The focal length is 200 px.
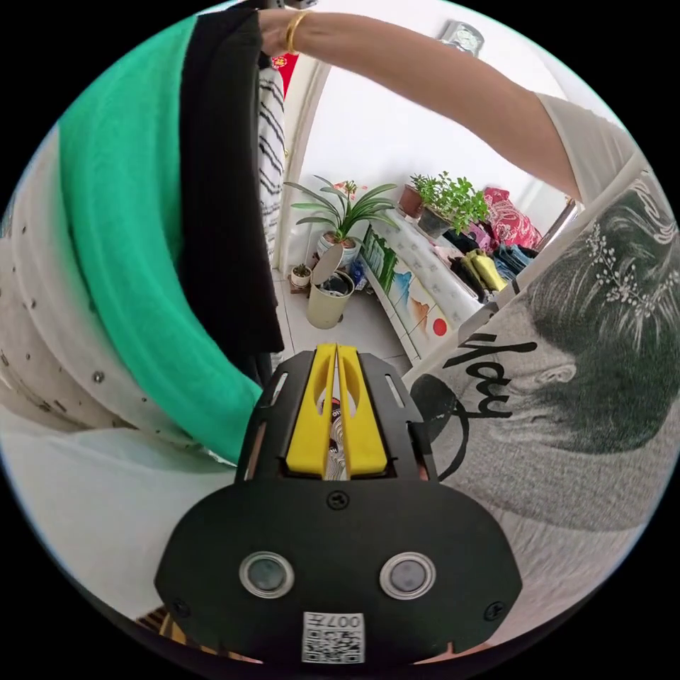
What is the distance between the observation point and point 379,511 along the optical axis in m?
0.043

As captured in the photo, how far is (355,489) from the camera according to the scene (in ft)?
0.161
